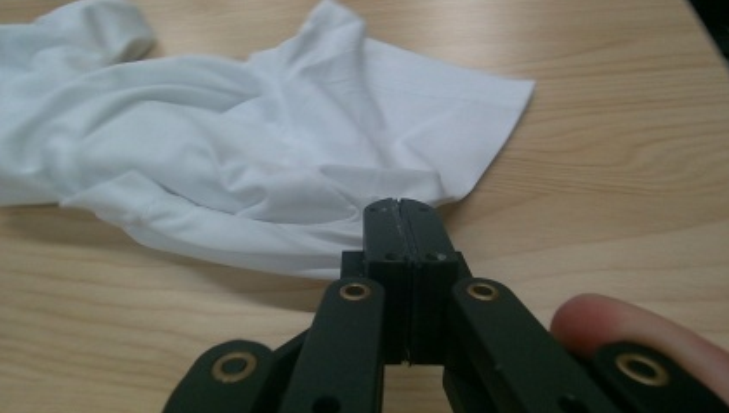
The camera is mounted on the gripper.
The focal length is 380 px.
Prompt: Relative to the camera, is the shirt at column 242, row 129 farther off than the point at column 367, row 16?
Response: Nope

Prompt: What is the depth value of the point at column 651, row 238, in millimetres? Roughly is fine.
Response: 135mm

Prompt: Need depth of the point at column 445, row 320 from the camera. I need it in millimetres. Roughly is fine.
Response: 78mm

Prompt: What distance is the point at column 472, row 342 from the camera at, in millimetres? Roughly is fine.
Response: 61mm

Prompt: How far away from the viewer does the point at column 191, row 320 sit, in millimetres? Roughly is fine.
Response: 143mm

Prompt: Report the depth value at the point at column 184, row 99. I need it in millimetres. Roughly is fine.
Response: 187mm

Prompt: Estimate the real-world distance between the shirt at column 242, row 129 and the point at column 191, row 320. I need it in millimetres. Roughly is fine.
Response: 85mm

